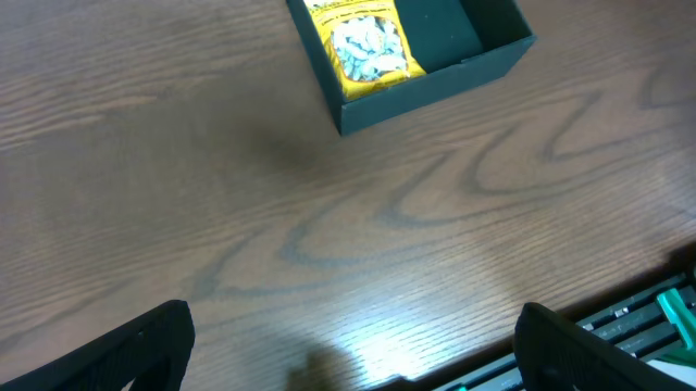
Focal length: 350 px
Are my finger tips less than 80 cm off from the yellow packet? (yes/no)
yes
